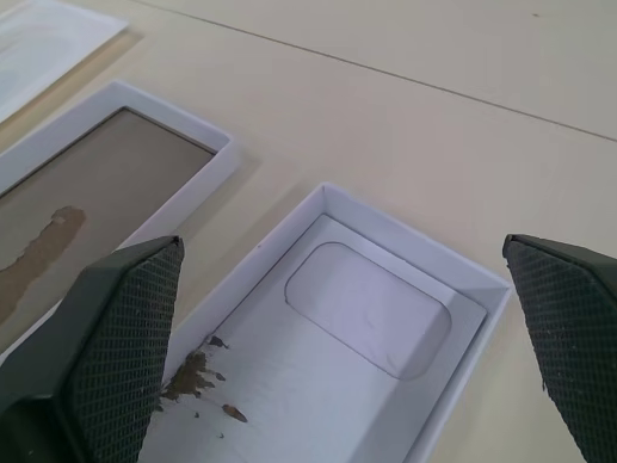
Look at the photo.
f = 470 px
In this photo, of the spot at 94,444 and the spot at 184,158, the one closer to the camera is the spot at 94,444.
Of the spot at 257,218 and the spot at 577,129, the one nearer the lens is the spot at 257,218.
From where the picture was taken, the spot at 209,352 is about 0.188 m away.
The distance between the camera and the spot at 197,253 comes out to 0.214 m.
